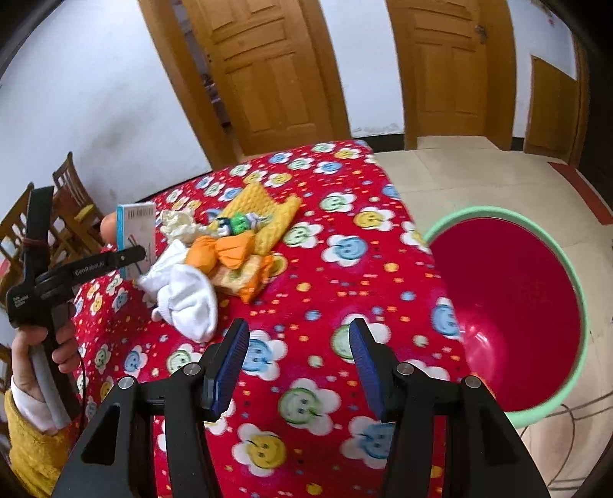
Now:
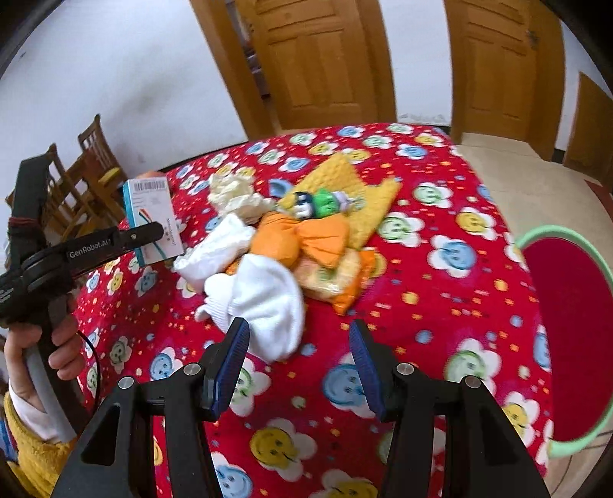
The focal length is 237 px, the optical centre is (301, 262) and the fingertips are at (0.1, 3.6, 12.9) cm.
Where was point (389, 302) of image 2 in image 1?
[286, 292]
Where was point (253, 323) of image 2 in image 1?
[182, 312]
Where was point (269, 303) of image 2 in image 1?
[191, 297]
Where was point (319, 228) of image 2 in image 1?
[229, 242]
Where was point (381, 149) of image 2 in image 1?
[302, 170]
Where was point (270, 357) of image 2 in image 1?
[197, 337]
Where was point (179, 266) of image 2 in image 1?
[139, 282]
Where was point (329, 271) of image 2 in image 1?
[236, 272]
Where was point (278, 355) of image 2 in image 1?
[201, 334]
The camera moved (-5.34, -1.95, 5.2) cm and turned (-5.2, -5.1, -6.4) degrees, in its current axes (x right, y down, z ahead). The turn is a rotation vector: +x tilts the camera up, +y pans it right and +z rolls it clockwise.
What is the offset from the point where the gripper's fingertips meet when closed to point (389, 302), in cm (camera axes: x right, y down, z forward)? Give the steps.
In image 1: (286, 292)
Lens distortion: small
With the camera's turn undone = (286, 292) rotated by (5.2, 5.1, 6.4) degrees = (305, 270)
Parallax in x = 305 − 389 = -84 px
Pixels from centre = 305 − 301 = 4 px
Depth = (focal length × move right − pixels from centre × move ahead) / parallax = (237 × (-5.34) − 4 × 5.2) / (-84) = (-1265.58 − 20.8) / (-84) = -1286.38 / (-84) = 15.3 cm
Right of the camera ≈ 6.1 cm
Down from the camera ≈ 2.8 cm
Offset = (right, down, depth) − fingertips = (6.1, 2.8, 15.3) − (0.1, 3.6, 12.9) = (6.0, -0.8, 2.4) cm
Would the fingertips close on that exact spot? no
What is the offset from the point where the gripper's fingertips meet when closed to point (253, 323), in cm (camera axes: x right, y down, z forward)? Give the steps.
In image 1: (182, 312)
Lens distortion: too large to triangulate
Estimated depth ≈ 12.1 cm
Right of the camera = (x − centre x) × depth / focal length = (253 − 301) × 12.1 / 237 = -2.5 cm
Down from the camera = (y − centre y) × depth / focal length = (323 − 262) × 12.1 / 237 = 3.1 cm
Offset = (right, down, depth) − fingertips = (-2.5, 3.1, 12.1) − (0.1, 3.6, 12.9) = (-2.6, -0.5, -0.8) cm
Would the fingertips close on that exact spot? maybe
